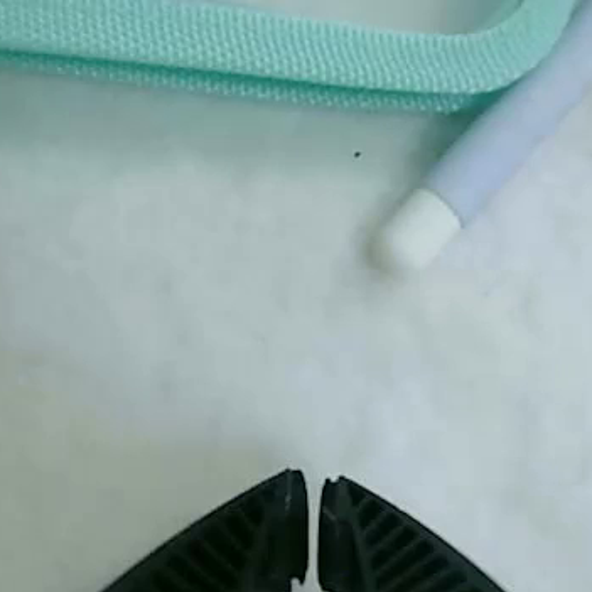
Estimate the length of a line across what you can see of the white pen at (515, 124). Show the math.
Real size ≈ 1.1 cm
Opposite edges: (494, 104), (537, 144)
Size in pixels = √((537 − 494)² + (144 − 104)²) = 59 px
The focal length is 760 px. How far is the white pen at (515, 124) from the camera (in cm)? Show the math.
Depth = focal length × real size / size in pixels = 760 × 1.1 / 59 = 14.2 cm
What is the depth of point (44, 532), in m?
0.14
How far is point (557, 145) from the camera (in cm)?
15.6
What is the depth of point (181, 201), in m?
0.15
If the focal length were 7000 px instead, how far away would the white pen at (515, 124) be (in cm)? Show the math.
Depth = focal length × real size / size in pixels = 7000 × 1.1 / 59 = 130.5 cm
